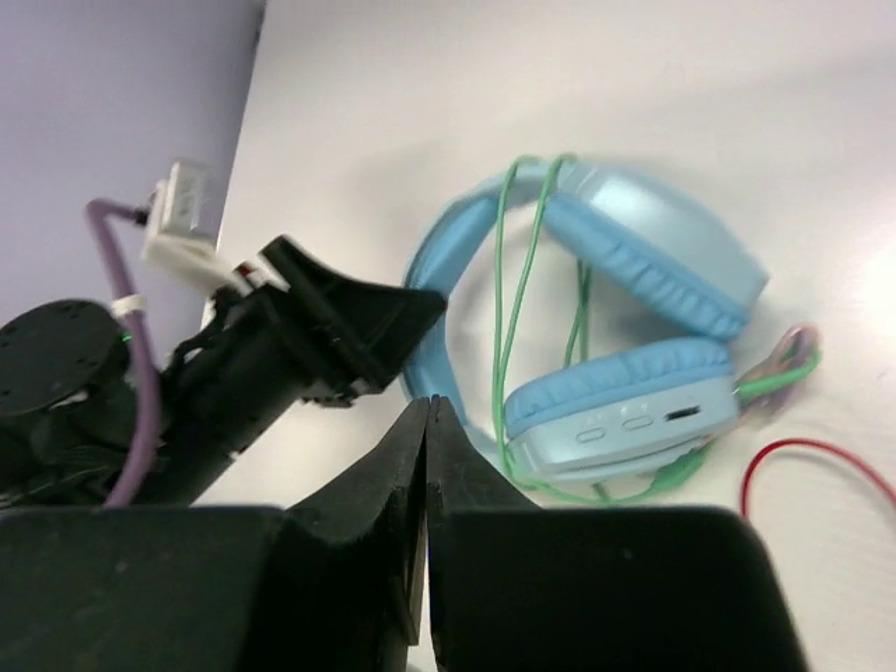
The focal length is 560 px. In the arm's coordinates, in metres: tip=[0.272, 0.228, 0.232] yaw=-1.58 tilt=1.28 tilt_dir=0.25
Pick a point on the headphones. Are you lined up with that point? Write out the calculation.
Headphones: pixel (620, 413)
Where the gripper would land, going straight down: (626, 449)
Gap right in the picture ≈ 0.002 m
Gap up in the picture ≈ 0.015 m
Picture right, in the arm's axes = (cos(yaw), sin(yaw)) = (cos(-1.58), sin(-1.58)) = (-0.009, -1.000)
Picture up, in the arm's axes = (-sin(yaw), cos(yaw)) = (1.000, -0.009)
Move = gap right * picture right + gap up * picture up = 0.002 * (-0.009, -1.000) + 0.015 * (1.000, -0.009) = (0.015, -0.002) m
New position = tip + move = (0.272, 0.228) + (0.015, -0.002) = (0.287, 0.226) m
Length of the move = sqrt(0.015^2 + (-0.002)^2) = 0.015 m
Lined up (within 0.02 m)? 0.015 < 0.02, so yes
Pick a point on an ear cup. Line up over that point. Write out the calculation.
Ear cup: pixel (664, 364)
Where the gripper would land, going straight down: (626, 449)
Gap right in the picture ≈ 0.021 m
Gap up in the picture ≈ 0.035 m
Picture right, in the arm's axes = (cos(yaw), sin(yaw)) = (cos(-1.58), sin(-1.58)) = (-0.009, -1.000)
Picture up, in the arm's axes = (-sin(yaw), cos(yaw)) = (1.000, -0.009)
Move = gap right * picture right + gap up * picture up = 0.021 * (-0.009, -1.000) + 0.035 * (1.000, -0.009) = (0.035, -0.021) m
New position = tip + move = (0.272, 0.228) + (0.035, -0.021) = (0.307, 0.207) m
Length of the move = sqrt(0.035^2 + (-0.021)^2) = 0.041 m
Lined up already (within 0.02 m)? 0.041 >= 0.02, so no
